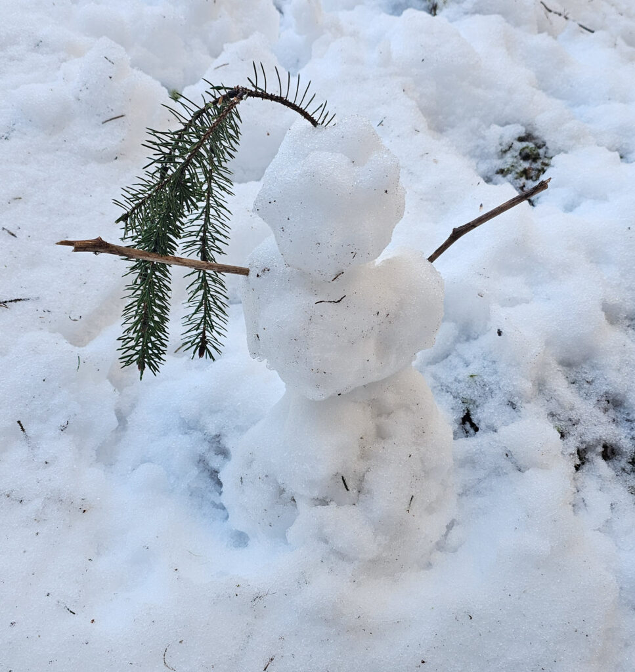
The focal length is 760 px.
Prompt: How much is the distance from the snowman head @ column 331, row 197 to the small twig on snow @ column 150, row 256? I need it in m. Just the number.
Response: 0.113

Prompt: The snowman head @ column 331, row 197 — depth? I need it in m. Just the number.
Response: 0.447

Prompt: For this image, is point column 484, row 348 less than 0.3 meters away from the camera? Reply YES or NO.
Response: NO.

Prompt: Okay, point column 567, row 269 versus the snowman @ column 341, row 362: which one's closer to the camera?
Response: snowman @ column 341, row 362

